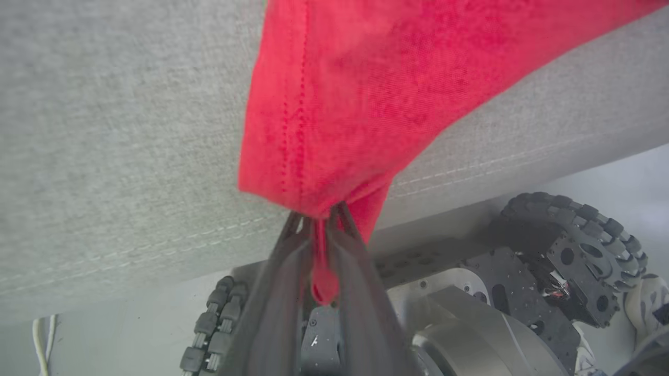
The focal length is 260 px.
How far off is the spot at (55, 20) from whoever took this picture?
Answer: around 0.082 metres
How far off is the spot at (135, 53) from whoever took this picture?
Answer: around 0.079 metres
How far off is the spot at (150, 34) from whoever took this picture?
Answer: around 0.080 metres
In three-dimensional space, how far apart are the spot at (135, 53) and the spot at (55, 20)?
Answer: around 0.038 metres
